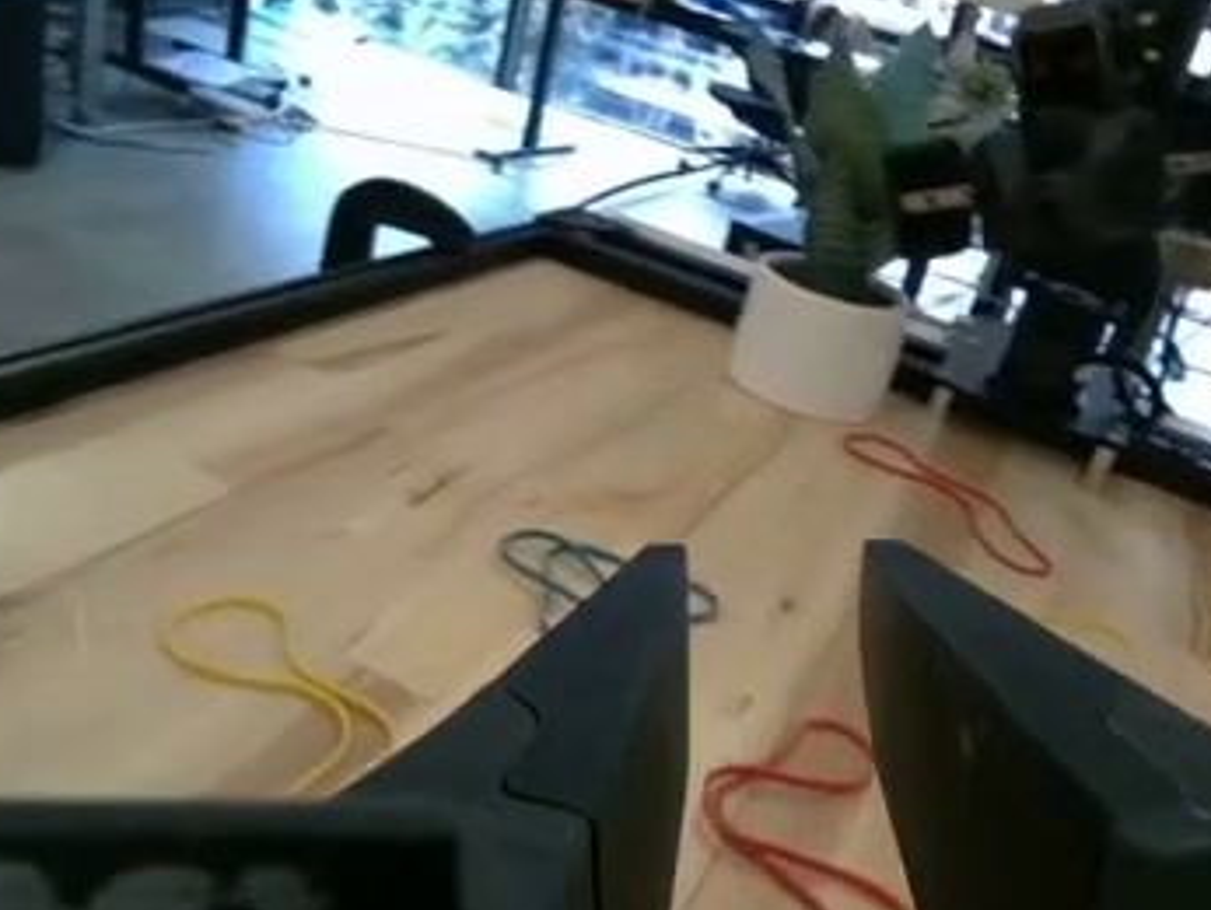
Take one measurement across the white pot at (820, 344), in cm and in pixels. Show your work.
Actual size ≈ 9.9 cm
Edges: (739, 315), (895, 367)
Size in pixels = √((895 - 739)² + (367 - 315)²) = 164 px
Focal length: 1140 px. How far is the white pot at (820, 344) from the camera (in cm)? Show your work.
Depth = focal length × actual size / size in pixels = 1140 × 9.9 / 164 = 68.8 cm
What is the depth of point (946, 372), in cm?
75.7
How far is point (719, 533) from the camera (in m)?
0.516
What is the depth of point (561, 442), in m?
0.561
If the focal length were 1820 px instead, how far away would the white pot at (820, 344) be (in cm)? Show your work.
Depth = focal length × actual size / size in pixels = 1820 × 9.9 / 164 = 109.9 cm
